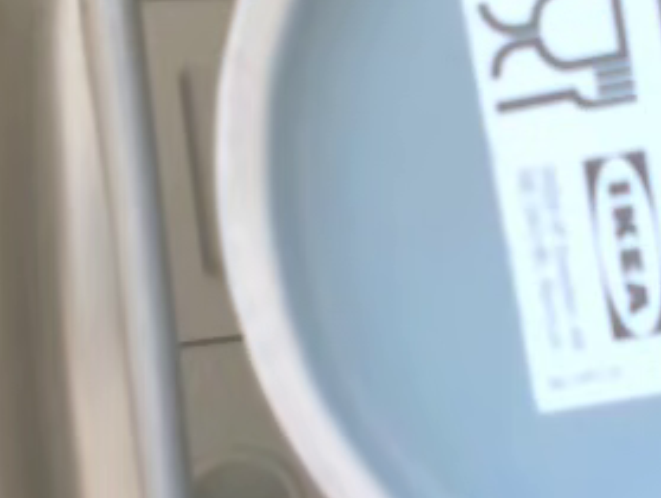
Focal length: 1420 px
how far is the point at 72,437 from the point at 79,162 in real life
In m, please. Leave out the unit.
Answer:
0.077
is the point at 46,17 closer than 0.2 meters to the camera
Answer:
No.
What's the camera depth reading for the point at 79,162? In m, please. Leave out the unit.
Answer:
0.409
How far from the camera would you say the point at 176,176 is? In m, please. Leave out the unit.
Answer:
0.408
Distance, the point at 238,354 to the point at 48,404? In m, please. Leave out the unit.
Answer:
0.054
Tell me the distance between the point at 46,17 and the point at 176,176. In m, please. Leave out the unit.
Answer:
0.055
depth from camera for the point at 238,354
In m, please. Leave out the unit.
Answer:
0.410
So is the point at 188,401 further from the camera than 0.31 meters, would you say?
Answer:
Yes.
